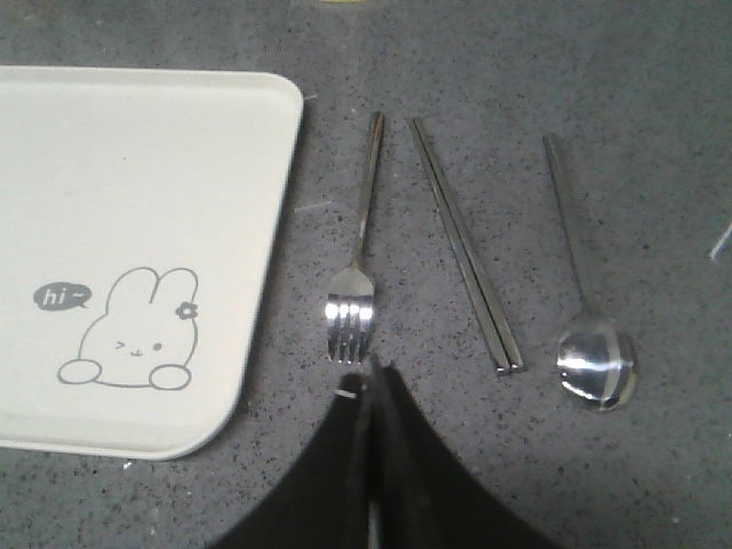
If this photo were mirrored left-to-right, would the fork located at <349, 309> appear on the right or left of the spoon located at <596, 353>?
Right

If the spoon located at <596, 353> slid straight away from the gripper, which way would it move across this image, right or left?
Right

